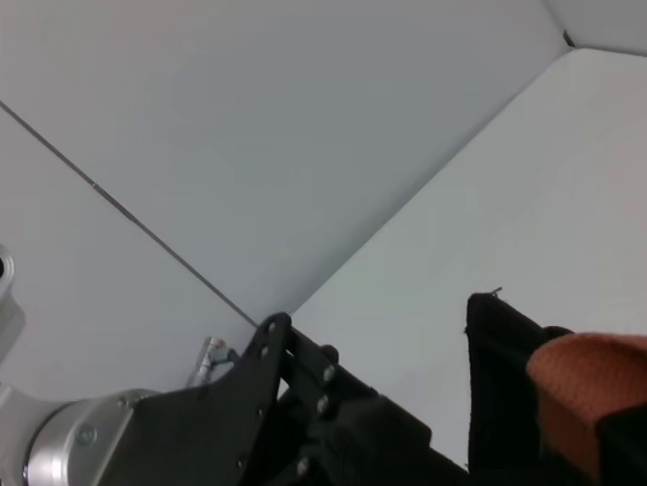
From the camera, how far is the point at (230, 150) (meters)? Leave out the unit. 0.670
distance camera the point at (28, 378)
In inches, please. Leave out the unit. 26.4
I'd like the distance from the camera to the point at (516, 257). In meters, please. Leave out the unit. 0.552
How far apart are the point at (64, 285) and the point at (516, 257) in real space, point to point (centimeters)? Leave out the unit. 38.9
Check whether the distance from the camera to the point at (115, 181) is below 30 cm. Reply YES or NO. NO.
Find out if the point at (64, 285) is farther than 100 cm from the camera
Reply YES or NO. NO.
